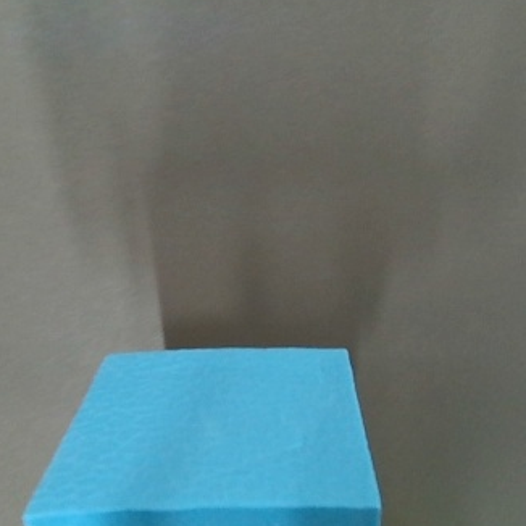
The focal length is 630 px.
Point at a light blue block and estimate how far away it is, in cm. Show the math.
Pixel: (200, 517)
Edges: (25, 525), (378, 525)
Apparent span = 378 - 25 = 353 px
True span ≈ 5.7 cm
Depth = focal length * true span / apparent span = 630 * 5.7 / 353 = 10.2 cm
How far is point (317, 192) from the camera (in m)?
0.181
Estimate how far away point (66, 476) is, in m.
0.106
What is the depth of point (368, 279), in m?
0.193
